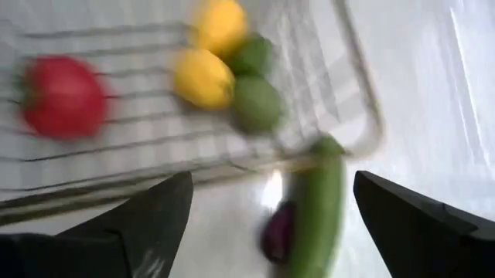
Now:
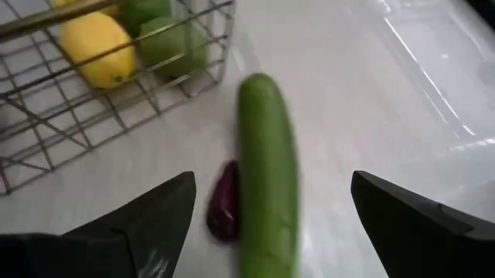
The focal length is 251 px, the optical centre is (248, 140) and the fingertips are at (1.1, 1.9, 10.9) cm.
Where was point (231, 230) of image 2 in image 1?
[278, 255]
